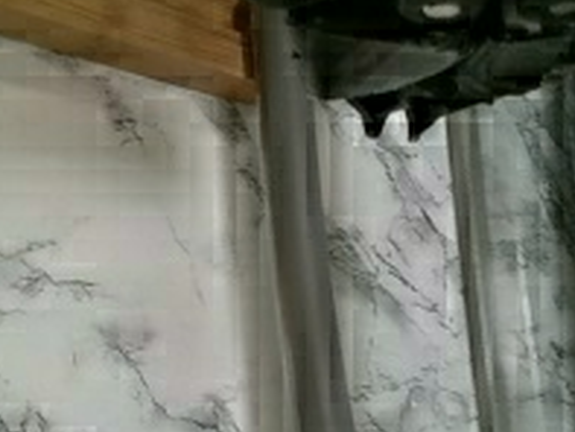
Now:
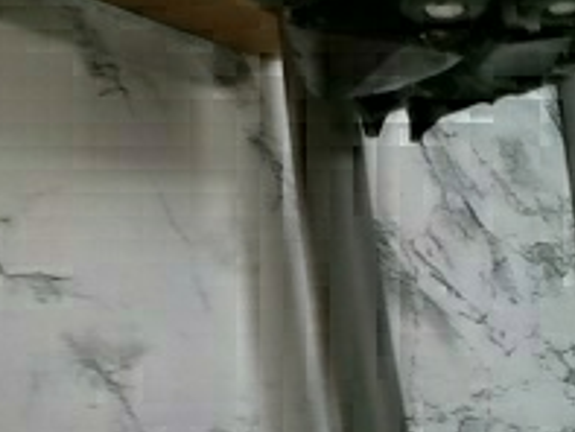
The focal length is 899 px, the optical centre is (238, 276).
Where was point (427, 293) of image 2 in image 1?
[385, 287]
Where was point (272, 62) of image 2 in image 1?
[254, 109]
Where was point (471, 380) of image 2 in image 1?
[421, 357]
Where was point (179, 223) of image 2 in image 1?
[182, 239]
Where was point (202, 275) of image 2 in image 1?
[200, 278]
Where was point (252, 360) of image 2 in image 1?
[238, 342]
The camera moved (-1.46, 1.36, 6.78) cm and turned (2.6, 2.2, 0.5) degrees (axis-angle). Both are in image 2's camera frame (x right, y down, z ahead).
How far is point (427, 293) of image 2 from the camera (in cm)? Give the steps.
Same point in image 1: (385, 287)
Lens distortion: small
With the camera's turn undone = (385, 287) rotated by (-2.6, -2.2, -0.5) degrees = (350, 327)
Parallax in x = 350 - 427 = -77 px
Pixels from centre = 350 - 238 = 112 px
Depth = (focal length · move right - pixels from centre · move ahead) / parallax = (899 · (-1.46) - 112 · 6.78) / (-77) = (-1312.54 - 759.36) / (-77) = -2071.9 / (-77) = 26.9 cm
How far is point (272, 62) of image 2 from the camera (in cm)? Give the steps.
Same point in image 1: (254, 109)
Lens distortion: small
With the camera's turn undone = (254, 109) rotated by (-2.6, -2.2, -0.5) degrees = (218, 151)
Parallax in y = 151 - 62 = 89 px
Pixels from centre = 151 - 276 = -125 px
Depth = (focal length · move down - pixels from centre · move ahead) / parallax = (899 · 1.36 - (-125) · 6.78) / 89 = (1222.64 - (-847.5)) / 89 = 2070.14 / 89 = 23.3 cm
